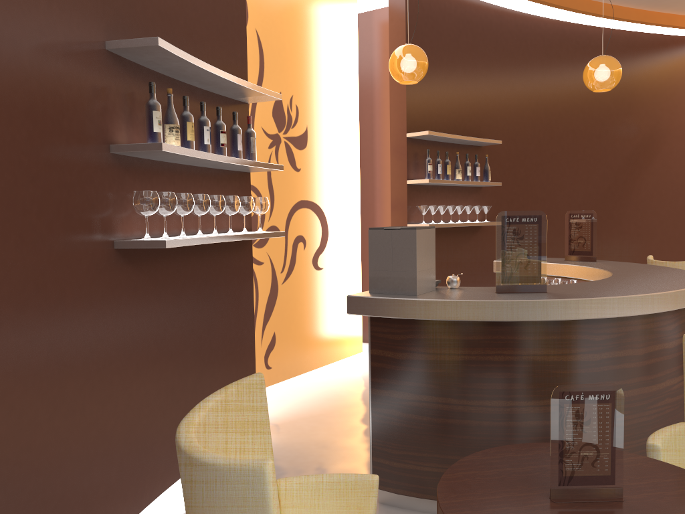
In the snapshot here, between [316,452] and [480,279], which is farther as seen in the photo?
[480,279]

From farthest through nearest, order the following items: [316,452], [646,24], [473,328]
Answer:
[646,24] > [316,452] > [473,328]

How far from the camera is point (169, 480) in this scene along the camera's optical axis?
3107 mm

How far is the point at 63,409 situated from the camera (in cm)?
227

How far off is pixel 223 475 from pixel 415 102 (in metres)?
5.03

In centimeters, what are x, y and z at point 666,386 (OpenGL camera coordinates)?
(169, -67, -309)

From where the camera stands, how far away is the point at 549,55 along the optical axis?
7.07 m

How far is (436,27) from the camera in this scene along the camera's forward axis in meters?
5.96

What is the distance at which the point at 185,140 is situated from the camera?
3011 mm

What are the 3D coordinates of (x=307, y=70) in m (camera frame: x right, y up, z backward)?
(-0.33, 1.76, -5.61)

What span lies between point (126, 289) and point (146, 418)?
66cm

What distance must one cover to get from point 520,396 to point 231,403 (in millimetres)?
1625

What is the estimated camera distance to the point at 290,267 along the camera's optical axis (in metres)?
5.48

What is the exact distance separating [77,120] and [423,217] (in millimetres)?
3819

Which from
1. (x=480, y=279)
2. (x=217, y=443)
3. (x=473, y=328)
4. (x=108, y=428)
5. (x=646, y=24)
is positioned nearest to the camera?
(x=217, y=443)

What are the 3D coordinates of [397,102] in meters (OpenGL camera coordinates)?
(0.53, 1.49, -5.73)

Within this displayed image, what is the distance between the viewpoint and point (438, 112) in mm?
6035

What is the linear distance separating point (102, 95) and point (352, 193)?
3.91 m

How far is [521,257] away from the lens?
118 inches

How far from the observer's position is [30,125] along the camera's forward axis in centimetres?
208

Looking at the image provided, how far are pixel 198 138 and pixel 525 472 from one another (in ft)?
7.50

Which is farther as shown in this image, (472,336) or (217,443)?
(472,336)

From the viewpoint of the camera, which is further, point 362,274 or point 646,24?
point 646,24
